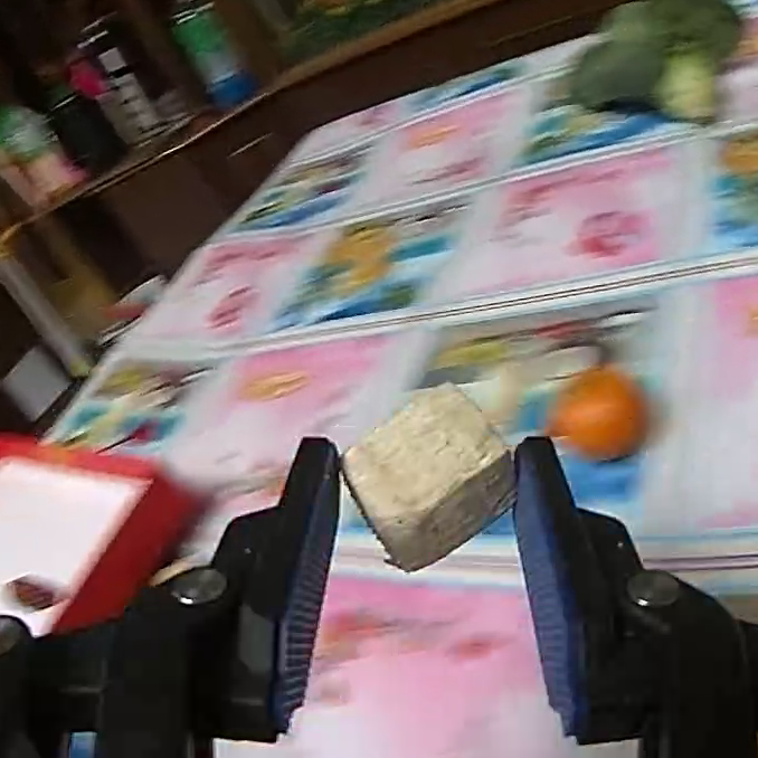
Do you know how wide the pale beige cube-like chunk at (430, 476) is?
Options: 0.046m | 0.082m | 0.143m | 0.026m
0.026m
Do you know how wide the orange at (598, 416) is?
Options: 0.058m | 0.035m
0.035m
The pale beige cube-like chunk at (430, 476) is how far from the camera?
Options: 0.113m | 0.054m
0.113m
Please tell me the depth of the orange at (598, 416) as seen from the camera.
Options: 0.430m | 0.229m | 0.121m | 0.810m
0.229m
